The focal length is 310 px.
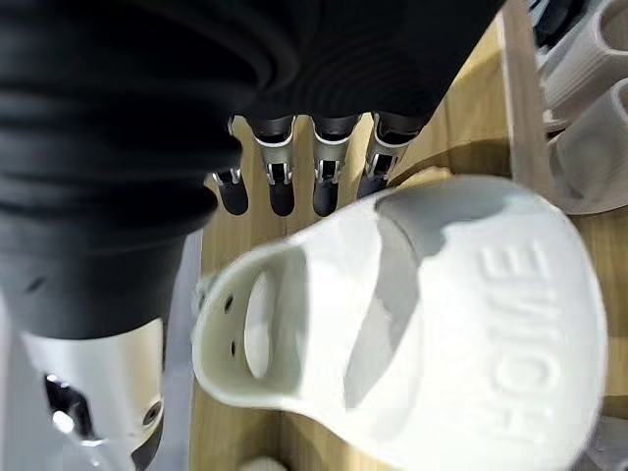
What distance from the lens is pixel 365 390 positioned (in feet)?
0.39

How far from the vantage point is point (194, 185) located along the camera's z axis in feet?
0.20

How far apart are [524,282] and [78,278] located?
12.1cm

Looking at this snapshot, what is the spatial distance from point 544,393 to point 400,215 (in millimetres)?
72

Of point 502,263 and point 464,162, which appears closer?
point 502,263

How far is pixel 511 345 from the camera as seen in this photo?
0.10 metres

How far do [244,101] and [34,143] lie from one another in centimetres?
3.3

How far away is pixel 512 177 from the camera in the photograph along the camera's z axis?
135 millimetres

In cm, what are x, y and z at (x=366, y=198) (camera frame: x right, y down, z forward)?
(2.8, -2.2, 12.9)

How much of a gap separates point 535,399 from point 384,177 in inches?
3.74

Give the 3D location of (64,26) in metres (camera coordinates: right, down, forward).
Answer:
(-0.028, -0.027, 0.037)

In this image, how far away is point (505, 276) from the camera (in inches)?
3.99

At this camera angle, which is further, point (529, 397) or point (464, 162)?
point (464, 162)

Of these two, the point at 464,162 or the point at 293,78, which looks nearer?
the point at 293,78

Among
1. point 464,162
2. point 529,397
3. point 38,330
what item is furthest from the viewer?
point 464,162

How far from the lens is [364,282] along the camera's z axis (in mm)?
123

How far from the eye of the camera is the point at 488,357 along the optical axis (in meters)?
0.10

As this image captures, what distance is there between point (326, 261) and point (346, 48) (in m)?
0.09

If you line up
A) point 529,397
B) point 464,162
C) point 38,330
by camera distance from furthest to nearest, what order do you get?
1. point 464,162
2. point 529,397
3. point 38,330

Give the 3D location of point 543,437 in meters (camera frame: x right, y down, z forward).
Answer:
(0.074, 0.057, 0.093)

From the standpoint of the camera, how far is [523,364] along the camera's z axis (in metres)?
0.10

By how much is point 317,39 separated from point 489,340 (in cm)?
9.8

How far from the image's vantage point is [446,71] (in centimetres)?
7.3
